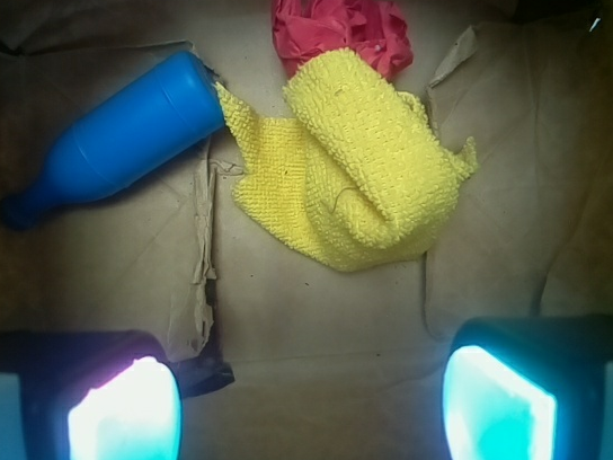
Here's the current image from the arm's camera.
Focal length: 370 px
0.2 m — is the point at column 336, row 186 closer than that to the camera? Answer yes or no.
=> Yes
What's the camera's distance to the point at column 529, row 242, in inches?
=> Approximately 6.7 in
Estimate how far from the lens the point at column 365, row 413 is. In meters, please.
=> Approximately 0.172 m
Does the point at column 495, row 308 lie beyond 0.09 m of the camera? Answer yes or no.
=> Yes
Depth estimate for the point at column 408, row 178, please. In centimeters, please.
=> Approximately 11.6 cm
